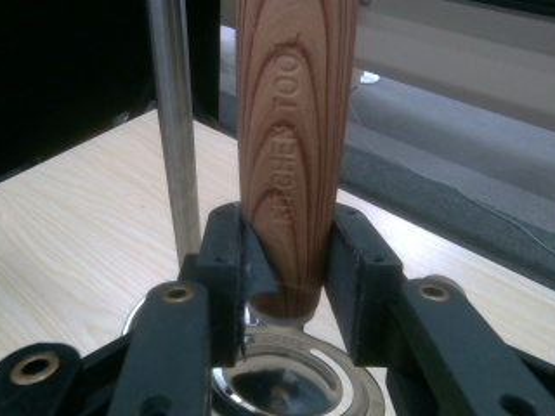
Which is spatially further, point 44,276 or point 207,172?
point 207,172

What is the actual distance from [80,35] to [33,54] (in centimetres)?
15.7

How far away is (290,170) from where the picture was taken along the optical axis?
0.08 metres

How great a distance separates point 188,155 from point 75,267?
0.27 metres

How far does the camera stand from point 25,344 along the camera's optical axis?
0.34 metres

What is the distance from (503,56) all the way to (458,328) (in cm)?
136.2

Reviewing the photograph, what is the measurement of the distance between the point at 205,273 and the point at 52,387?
3.2 centimetres

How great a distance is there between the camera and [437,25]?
1220 millimetres

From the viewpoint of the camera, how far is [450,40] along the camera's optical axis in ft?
4.02

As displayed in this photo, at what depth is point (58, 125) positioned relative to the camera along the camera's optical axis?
46.98 inches

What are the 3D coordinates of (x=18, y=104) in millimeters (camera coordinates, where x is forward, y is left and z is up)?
(1046, 763, 304)

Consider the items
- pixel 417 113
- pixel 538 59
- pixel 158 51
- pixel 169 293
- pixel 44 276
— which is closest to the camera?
pixel 169 293

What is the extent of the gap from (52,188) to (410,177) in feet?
4.07

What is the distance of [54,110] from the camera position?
115.2 centimetres

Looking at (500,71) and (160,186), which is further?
(500,71)

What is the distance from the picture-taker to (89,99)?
123.4 cm

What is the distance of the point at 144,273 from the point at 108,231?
3.19 inches

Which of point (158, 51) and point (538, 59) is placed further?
point (538, 59)

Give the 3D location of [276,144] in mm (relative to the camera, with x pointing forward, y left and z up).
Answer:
(82, 0, 14)

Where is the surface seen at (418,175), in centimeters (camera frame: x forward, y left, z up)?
(145.0, -52.4, 12.0)

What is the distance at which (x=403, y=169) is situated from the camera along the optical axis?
1.47 m

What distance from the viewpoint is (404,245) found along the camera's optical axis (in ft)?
1.52

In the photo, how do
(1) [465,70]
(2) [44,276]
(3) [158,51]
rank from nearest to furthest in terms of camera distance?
1. (3) [158,51]
2. (2) [44,276]
3. (1) [465,70]
